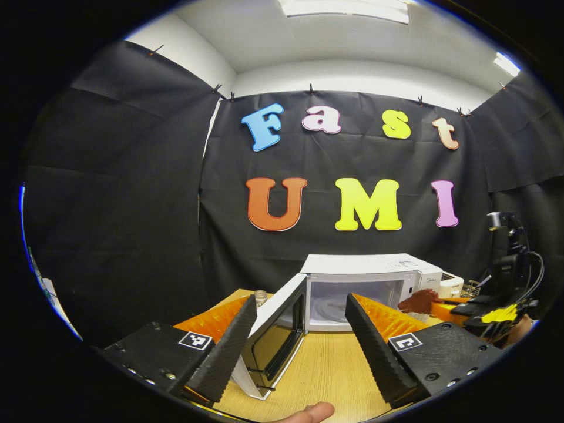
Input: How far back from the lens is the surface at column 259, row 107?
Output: Approximately 1.008m
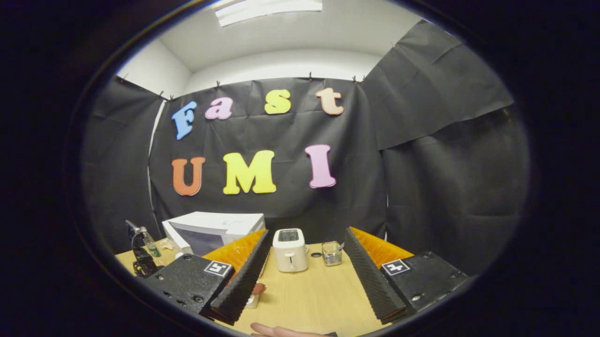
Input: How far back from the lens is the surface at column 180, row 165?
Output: Approximately 0.855m
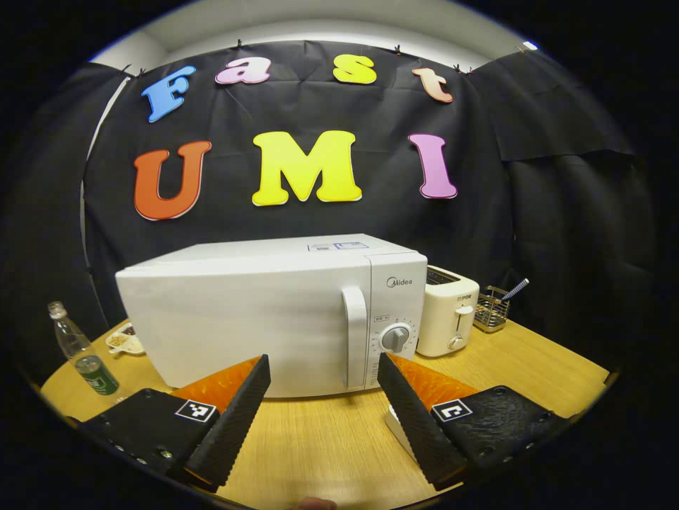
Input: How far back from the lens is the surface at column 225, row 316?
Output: Approximately 0.215m
